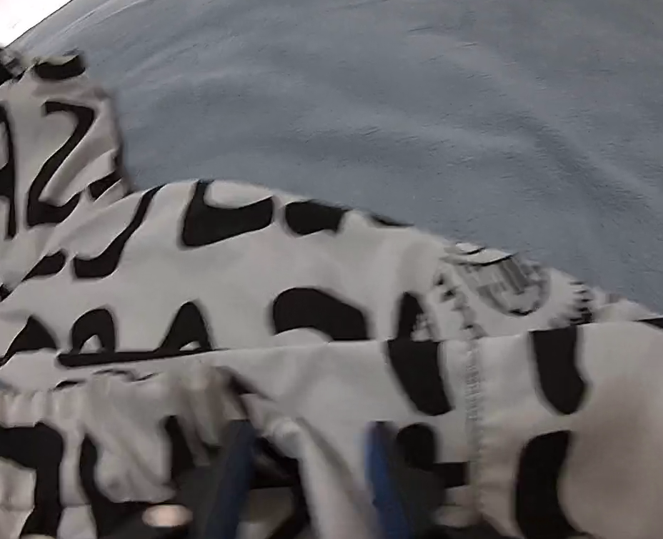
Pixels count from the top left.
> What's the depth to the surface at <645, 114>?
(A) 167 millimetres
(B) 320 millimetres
A
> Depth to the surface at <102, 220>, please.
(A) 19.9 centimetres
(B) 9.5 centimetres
A
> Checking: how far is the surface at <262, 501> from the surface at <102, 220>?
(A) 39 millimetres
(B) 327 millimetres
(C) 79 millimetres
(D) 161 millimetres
D
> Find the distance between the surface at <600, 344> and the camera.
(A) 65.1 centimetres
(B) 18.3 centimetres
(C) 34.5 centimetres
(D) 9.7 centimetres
D
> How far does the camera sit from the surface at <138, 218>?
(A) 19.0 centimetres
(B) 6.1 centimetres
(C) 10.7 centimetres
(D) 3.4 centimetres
A
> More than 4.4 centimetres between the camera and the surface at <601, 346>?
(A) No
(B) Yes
B
